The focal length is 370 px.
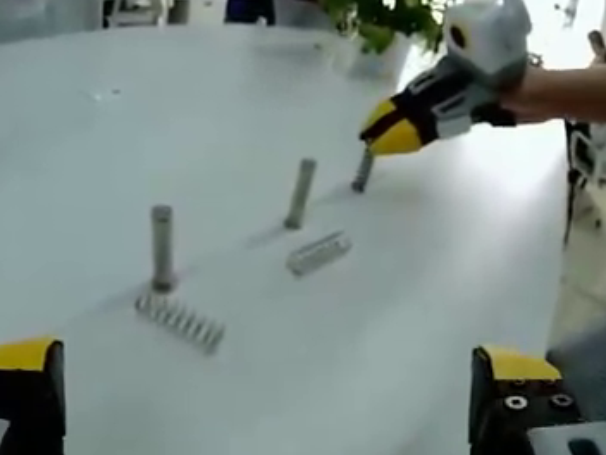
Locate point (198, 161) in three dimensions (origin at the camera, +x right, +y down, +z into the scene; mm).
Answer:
(-103, -64, 345)

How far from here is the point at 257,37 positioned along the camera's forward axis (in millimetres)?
1047

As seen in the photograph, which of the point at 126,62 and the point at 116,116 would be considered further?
the point at 126,62

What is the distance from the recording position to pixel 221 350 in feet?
0.62

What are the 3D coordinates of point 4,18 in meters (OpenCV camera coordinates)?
(-0.847, -0.565, 0.642)

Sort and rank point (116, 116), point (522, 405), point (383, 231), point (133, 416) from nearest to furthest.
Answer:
point (522, 405)
point (133, 416)
point (383, 231)
point (116, 116)

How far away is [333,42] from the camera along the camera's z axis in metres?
0.80

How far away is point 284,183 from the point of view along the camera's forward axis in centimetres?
34.6

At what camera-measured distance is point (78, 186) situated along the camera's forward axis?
0.27 metres

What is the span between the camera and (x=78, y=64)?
0.54m

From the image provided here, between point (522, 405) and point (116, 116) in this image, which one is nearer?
point (522, 405)

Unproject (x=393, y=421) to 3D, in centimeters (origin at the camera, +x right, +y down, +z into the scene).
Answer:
(4.9, 10.5, 17.3)

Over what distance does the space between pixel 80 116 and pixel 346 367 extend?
1.333 feet

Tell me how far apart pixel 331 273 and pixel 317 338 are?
60 millimetres

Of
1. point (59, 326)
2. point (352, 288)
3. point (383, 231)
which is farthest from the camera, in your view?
point (383, 231)

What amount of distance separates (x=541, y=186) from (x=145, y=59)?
760 mm

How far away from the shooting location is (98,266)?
21.2 cm

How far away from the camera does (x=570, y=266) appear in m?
1.99

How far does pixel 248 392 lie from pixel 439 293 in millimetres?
161

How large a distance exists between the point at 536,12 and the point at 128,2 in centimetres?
460.8

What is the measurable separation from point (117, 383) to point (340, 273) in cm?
16.5

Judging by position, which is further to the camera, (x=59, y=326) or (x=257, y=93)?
(x=257, y=93)

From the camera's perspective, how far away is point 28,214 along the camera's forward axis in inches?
8.91
